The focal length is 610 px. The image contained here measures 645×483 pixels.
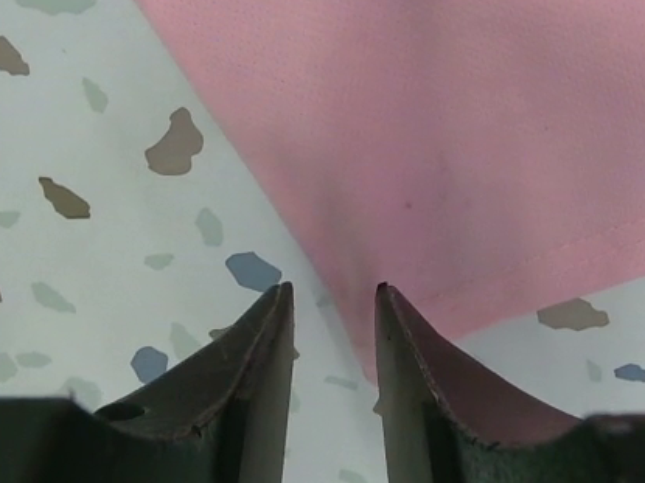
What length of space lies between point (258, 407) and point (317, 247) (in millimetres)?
78

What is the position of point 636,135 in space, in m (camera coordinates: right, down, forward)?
(0.066, -0.022, 0.126)

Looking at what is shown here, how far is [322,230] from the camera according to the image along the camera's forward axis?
0.158 metres

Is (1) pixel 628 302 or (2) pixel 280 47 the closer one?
(2) pixel 280 47

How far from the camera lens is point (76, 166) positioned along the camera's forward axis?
0.514ft

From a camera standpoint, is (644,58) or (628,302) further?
(628,302)

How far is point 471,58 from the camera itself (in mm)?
120

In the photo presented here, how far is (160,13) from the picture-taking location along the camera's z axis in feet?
0.436

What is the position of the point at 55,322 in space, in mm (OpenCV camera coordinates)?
(-80, 24, 186)

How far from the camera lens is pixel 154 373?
0.194 meters

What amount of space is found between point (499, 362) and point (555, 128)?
0.263 ft

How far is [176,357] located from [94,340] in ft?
0.083

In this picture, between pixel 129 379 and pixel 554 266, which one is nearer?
pixel 554 266

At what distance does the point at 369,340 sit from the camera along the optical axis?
0.586ft

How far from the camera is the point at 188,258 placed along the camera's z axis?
0.169 m

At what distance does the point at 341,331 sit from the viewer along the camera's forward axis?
178mm

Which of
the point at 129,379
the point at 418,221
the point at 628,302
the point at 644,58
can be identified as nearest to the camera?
the point at 644,58

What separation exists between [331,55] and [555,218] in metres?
0.062

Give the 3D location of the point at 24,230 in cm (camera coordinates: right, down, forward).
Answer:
(-8.2, -0.3, 16.9)

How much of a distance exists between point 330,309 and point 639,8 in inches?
4.16

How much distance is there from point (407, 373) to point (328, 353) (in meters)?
0.092

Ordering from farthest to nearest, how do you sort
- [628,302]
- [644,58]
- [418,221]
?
[628,302] → [418,221] → [644,58]

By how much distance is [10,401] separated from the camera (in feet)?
0.115
